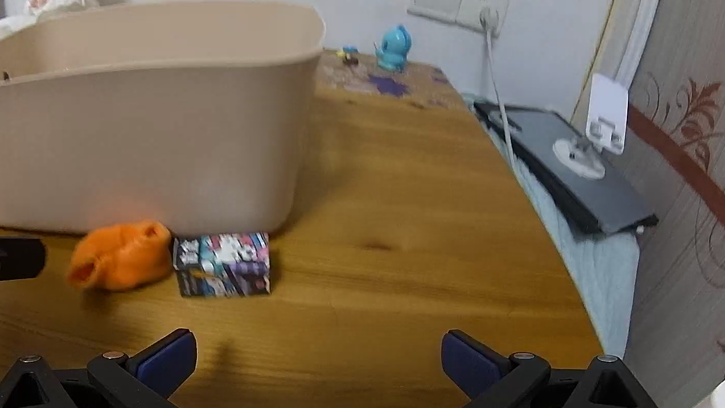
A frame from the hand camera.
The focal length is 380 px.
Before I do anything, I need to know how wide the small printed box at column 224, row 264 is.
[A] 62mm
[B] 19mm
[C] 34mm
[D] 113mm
[C] 34mm
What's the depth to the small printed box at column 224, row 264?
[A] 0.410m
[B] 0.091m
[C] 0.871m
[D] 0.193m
[D] 0.193m
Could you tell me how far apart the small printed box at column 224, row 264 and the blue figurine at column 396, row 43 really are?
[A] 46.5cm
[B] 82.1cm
[A] 46.5cm
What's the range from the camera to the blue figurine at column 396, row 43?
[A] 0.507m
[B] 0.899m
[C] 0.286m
[A] 0.507m
